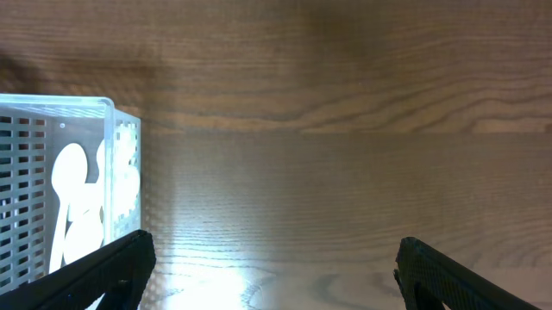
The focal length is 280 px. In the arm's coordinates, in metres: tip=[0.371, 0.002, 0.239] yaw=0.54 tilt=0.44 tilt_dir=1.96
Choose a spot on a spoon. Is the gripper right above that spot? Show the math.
Spoon: at (70, 170)
Where the gripper would land: (259, 182)
Offset right in the image ~ -0.222 m
Offset up in the image ~ 0.013 m
Image right, in the arm's axes = (cos(yaw), sin(yaw)) = (cos(0.54), sin(0.54)) = (0.858, 0.514)
Image up, in the arm's axes = (-sin(yaw), cos(yaw)) = (-0.514, 0.858)
Move = offset right * image right + offset up * image up = -0.222 * (0.858, 0.514) + 0.013 * (-0.514, 0.858) = (-0.197, -0.103) m
Goal = tip + move = (0.371, 0.002) + (-0.197, -0.103) = (0.174, -0.101) m
Length of the move = sqrt((-0.197)**2 + (-0.103)**2) = 0.222 m
Lined up (within 0.02 m)? 0.222 >= 0.02, so no
